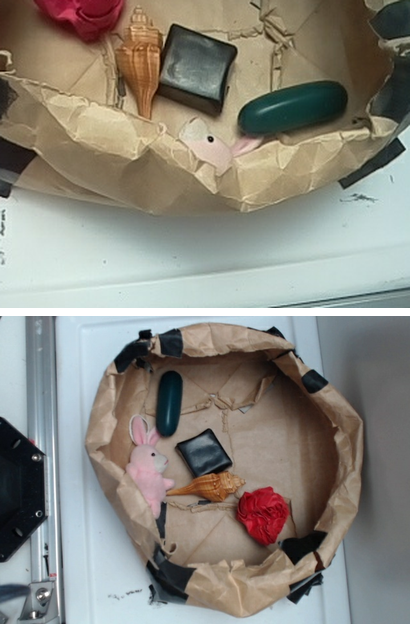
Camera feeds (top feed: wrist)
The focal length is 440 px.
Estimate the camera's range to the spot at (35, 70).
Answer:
30.2 centimeters.
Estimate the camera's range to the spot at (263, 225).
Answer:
29.6 centimeters.
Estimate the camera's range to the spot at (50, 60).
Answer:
30.5 centimeters.
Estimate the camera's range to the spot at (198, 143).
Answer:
29.4 centimeters.
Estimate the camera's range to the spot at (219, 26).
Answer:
31.6 centimeters.
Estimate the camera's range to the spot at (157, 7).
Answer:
31.6 centimeters.
